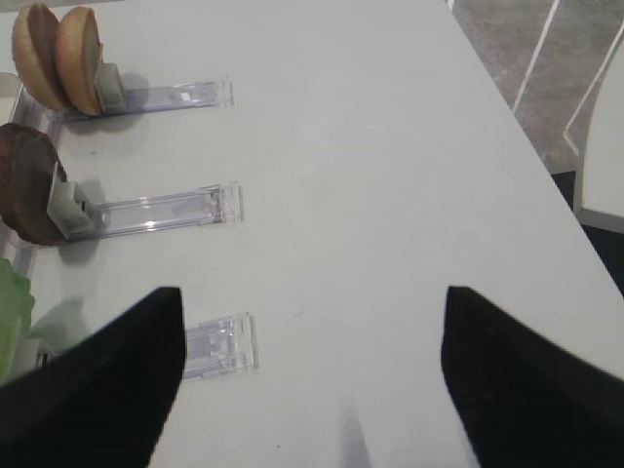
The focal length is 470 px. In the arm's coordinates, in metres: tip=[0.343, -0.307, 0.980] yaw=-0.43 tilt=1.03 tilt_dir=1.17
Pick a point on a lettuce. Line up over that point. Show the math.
Lettuce: at (11, 312)
Where the gripper would land: below the image
Error right in the image ≈ -0.177 m
Error up in the image ≈ 0.070 m
Image right, in the arm's axes = (cos(yaw), sin(yaw)) = (cos(-0.43), sin(-0.43)) = (0.909, -0.417)
Image up, in the arm's axes = (-sin(yaw), cos(yaw)) = (0.417, 0.909)
Move = error right * image right + error up * image up = -0.177 * (0.909, -0.417) + 0.070 * (0.417, 0.909) = (-0.132, 0.137) m
Target = tip + move = (0.343, -0.307) + (-0.132, 0.137) = (0.211, -0.170) m
Distance to move = sqrt((-0.132)^2 + 0.137^2) = 0.190 m
Lined up to begin with (within 0.02 m)? 0.190 >= 0.02, so no
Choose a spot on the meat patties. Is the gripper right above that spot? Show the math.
Meat patties: at (28, 195)
Where the gripper would land: below the image
Error right in the image ≈ -0.200 m
Error up in the image ≈ 0.157 m
Image right, in the arm's axes = (cos(yaw), sin(yaw)) = (cos(-0.43), sin(-0.43)) = (0.909, -0.417)
Image up, in the arm's axes = (-sin(yaw), cos(yaw)) = (0.417, 0.909)
Move = error right * image right + error up * image up = -0.200 * (0.909, -0.417) + 0.157 * (0.417, 0.909) = (-0.116, 0.226) m
Target = tip + move = (0.343, -0.307) + (-0.116, 0.226) = (0.227, -0.081) m
Distance to move = sqrt((-0.116)^2 + 0.226^2) = 0.254 m
Lined up (within 0.02 m)? 0.254 >= 0.02, so no
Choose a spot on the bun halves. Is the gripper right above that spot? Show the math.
Bun halves: at (60, 57)
Where the gripper would land: below the image
Error right in the image ≈ -0.219 m
Error up in the image ≈ 0.301 m
Image right, in the arm's axes = (cos(yaw), sin(yaw)) = (cos(-0.43), sin(-0.43)) = (0.909, -0.417)
Image up, in the arm's axes = (-sin(yaw), cos(yaw)) = (0.417, 0.909)
Move = error right * image right + error up * image up = -0.219 * (0.909, -0.417) + 0.301 * (0.417, 0.909) = (-0.074, 0.365) m
Target = tip + move = (0.343, -0.307) + (-0.074, 0.365) = (0.269, 0.058) m
Distance to move = sqrt((-0.074)^2 + 0.365^2) = 0.372 m
Lined up (within 0.02 m)? 0.372 >= 0.02, so no
